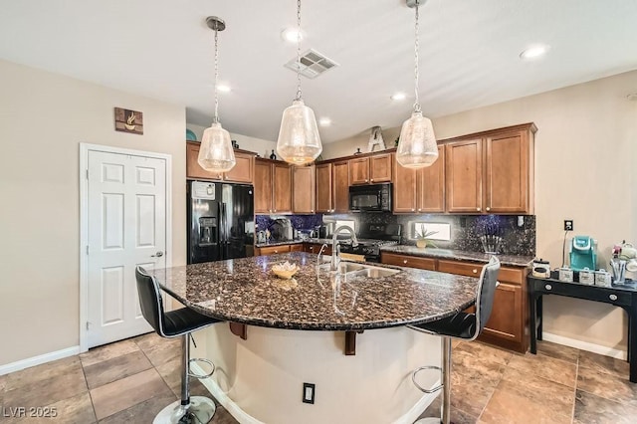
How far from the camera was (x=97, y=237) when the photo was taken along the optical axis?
2996 mm

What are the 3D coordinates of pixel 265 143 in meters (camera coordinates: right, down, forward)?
(-0.99, -1.27, 5.33)

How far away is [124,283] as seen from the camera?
3184 mm

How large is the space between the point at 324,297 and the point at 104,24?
242cm

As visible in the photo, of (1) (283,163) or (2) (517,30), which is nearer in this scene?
(2) (517,30)

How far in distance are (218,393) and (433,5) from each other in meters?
3.05

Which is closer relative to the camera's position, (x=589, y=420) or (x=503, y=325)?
(x=589, y=420)

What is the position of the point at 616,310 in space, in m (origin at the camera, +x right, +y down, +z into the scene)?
(2.89, 0.95, 2.78)

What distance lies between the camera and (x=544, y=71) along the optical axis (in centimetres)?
269

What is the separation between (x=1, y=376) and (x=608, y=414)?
475cm

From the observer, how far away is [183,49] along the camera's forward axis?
7.66ft

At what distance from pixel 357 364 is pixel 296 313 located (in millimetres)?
599

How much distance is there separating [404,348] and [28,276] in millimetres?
3318

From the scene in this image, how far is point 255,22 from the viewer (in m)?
2.02

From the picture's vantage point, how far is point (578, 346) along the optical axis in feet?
9.66

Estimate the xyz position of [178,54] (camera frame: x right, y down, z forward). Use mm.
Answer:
(-1177, -1328, 2408)

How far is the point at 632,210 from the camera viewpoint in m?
2.70

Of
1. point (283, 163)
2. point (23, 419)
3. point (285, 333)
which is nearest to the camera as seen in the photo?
point (285, 333)

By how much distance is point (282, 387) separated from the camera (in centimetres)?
165

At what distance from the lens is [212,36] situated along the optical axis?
2.17 metres

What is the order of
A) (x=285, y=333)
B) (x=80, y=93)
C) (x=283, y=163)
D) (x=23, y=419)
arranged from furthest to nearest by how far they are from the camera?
(x=283, y=163), (x=80, y=93), (x=23, y=419), (x=285, y=333)

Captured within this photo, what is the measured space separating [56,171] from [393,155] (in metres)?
3.89
